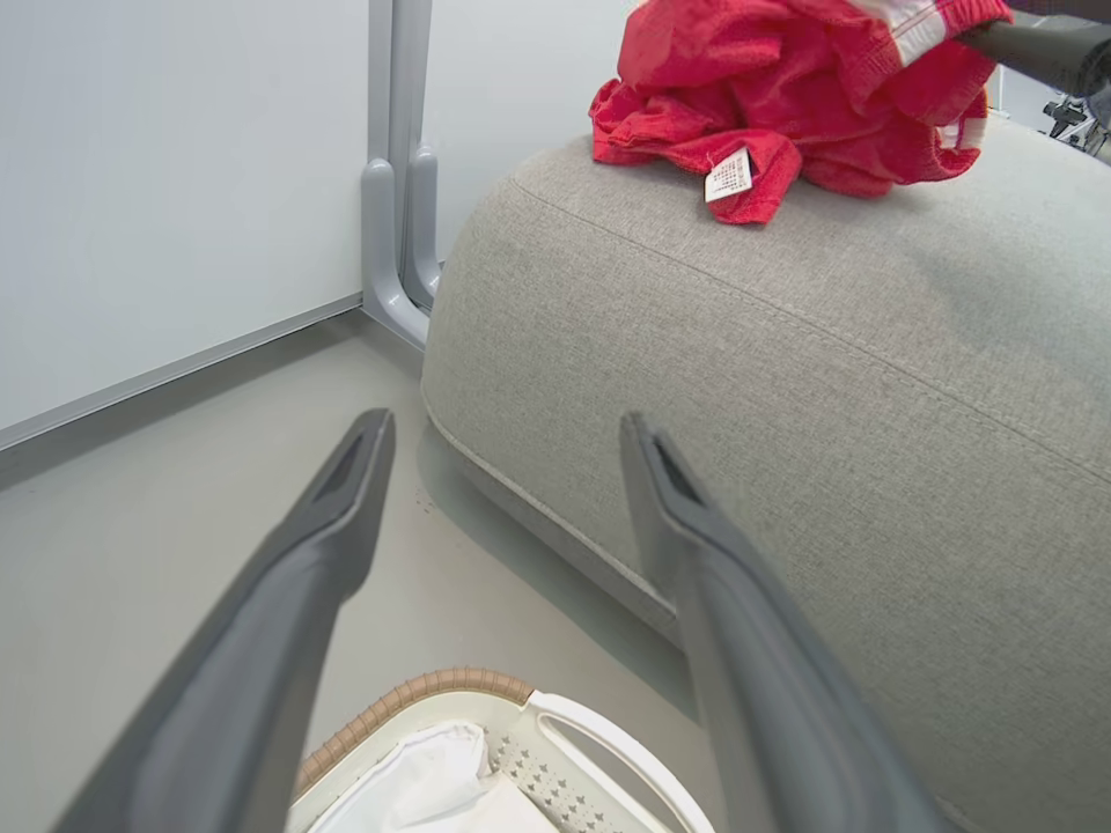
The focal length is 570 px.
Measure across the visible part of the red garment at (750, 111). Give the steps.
Actual span ≈ 24.0 cm
Opposite edges: (590, 111), (986, 111)
Span in pixels = 986 − 590 = 396 px
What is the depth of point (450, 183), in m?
0.732
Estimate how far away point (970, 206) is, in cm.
38.7
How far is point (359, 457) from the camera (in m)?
0.090
